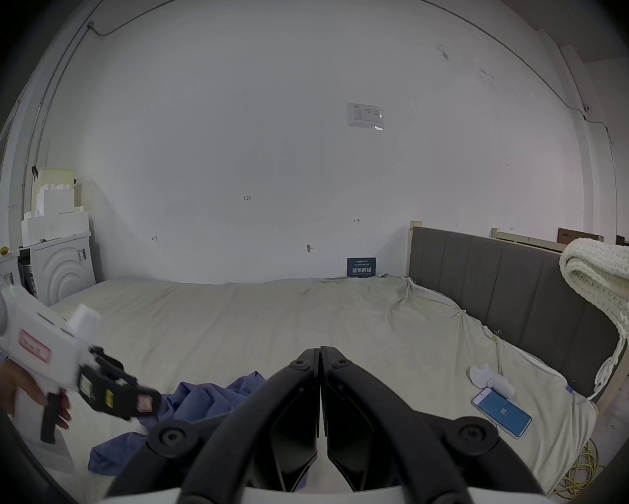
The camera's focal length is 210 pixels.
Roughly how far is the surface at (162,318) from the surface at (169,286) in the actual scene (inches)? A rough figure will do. 17 in.
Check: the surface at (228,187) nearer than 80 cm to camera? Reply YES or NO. NO.
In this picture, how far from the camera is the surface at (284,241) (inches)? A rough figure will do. 46 in.
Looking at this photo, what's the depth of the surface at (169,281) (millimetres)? 1107 mm.
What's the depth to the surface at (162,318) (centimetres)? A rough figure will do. 65 cm.
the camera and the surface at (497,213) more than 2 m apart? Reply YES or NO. NO.
